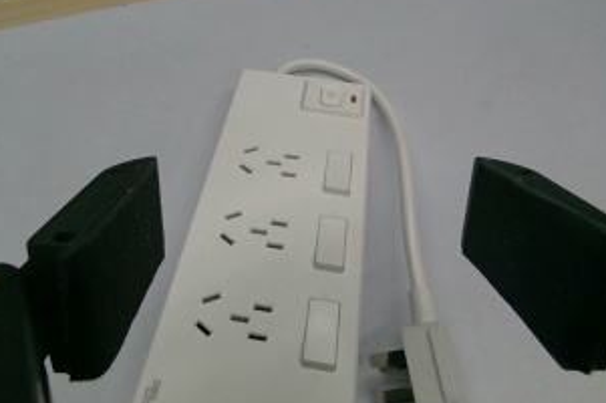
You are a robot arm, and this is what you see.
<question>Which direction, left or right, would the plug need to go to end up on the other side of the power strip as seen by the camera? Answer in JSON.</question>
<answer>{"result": "left"}</answer>
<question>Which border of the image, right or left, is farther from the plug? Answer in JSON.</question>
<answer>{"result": "left"}</answer>
